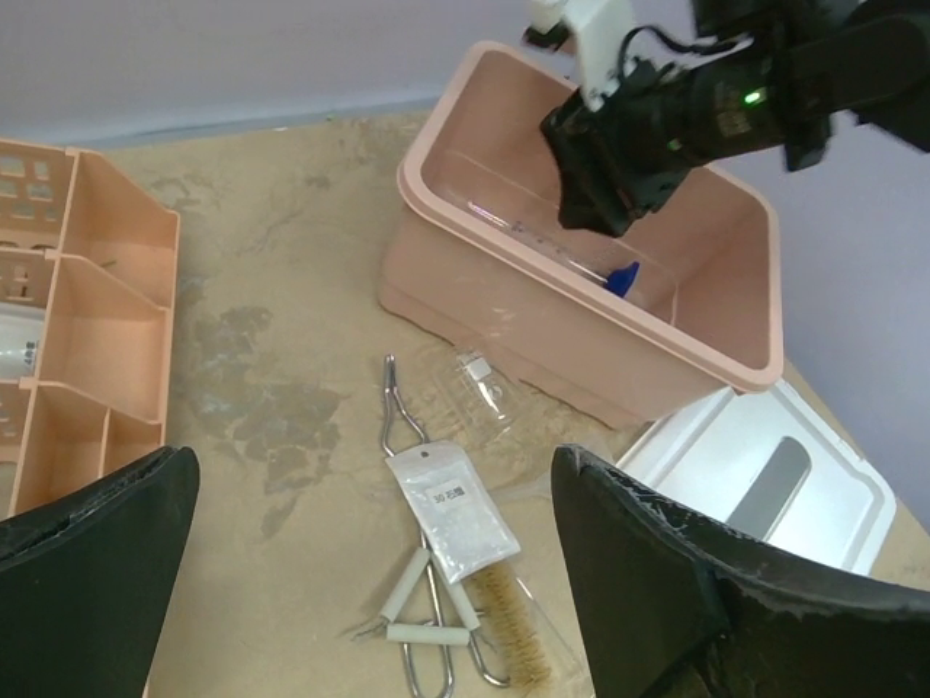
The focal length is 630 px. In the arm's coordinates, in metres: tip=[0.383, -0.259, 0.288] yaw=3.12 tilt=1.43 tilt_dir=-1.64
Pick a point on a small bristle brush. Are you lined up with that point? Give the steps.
Small bristle brush: at (500, 599)
Spot straight below the gripper: (243, 643)
Offset right in the image: about 0.160 m
Offset up in the image: about 0.033 m
Image right, in the arm's axes = (cos(yaw), sin(yaw)) = (cos(3.12), sin(3.12)) = (-1.000, 0.022)
Image up, in the arm's axes = (-sin(yaw), cos(yaw)) = (-0.022, -1.000)
Move = offset right * image right + offset up * image up = 0.160 * (-1.000, 0.022) + 0.033 * (-0.022, -1.000) = (-0.161, -0.029) m
Goal = tip + move = (0.383, -0.259) + (-0.161, -0.029) = (0.222, -0.288) m
Length of the move = sqrt((-0.161)^2 + (-0.029)^2) = 0.164 m
Lined up (within 0.02 m)? 0.164 >= 0.02, so no
